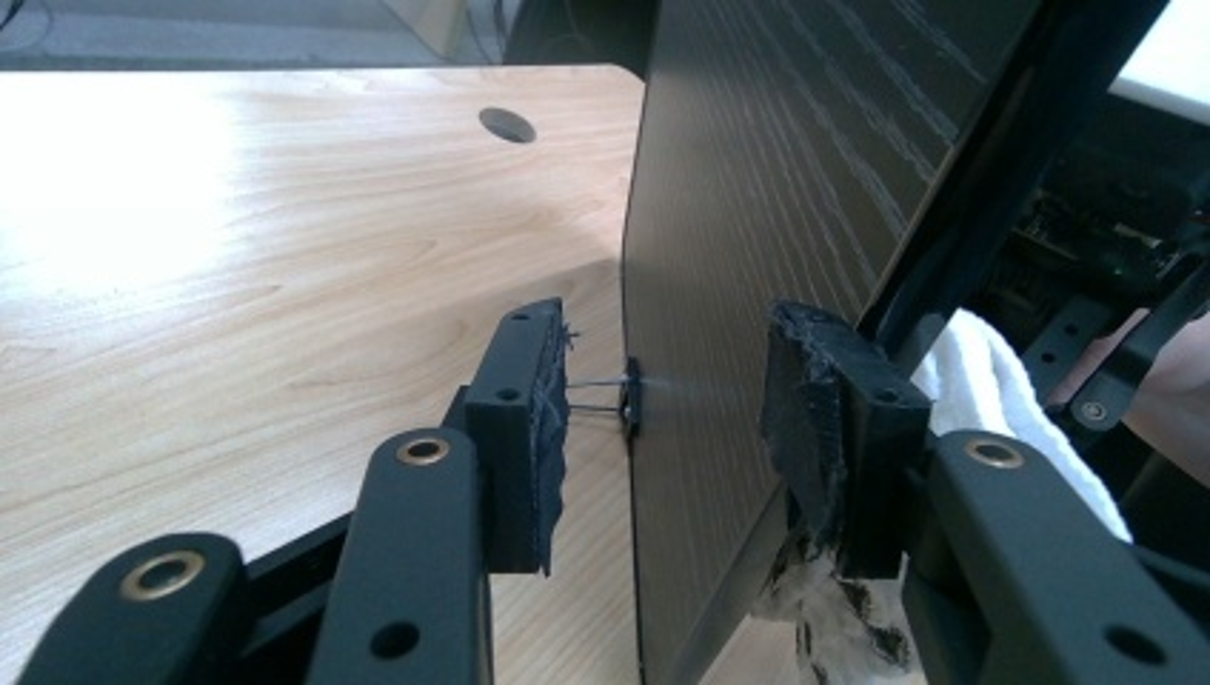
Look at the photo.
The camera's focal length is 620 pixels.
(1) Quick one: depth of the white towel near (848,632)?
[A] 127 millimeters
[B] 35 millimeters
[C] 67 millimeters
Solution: A
